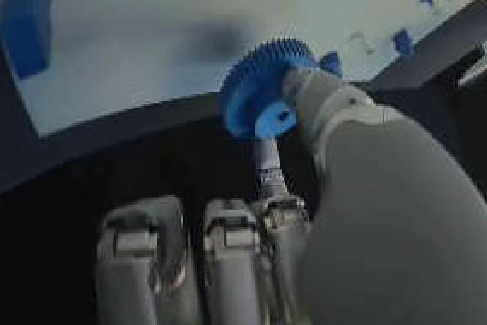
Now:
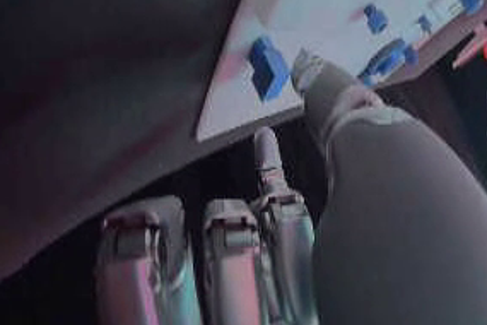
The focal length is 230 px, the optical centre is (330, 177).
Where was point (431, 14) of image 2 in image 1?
out of view
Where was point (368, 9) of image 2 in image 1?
out of view
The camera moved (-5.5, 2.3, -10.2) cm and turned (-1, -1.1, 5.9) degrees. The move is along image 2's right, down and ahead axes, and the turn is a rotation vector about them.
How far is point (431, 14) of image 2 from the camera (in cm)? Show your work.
Same point in image 1: out of view, so can't triangulate
Depth by eye: about 26.3 cm
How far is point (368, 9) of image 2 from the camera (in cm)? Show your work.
Same point in image 1: out of view, so can't triangulate
Depth by eye: about 13.7 cm
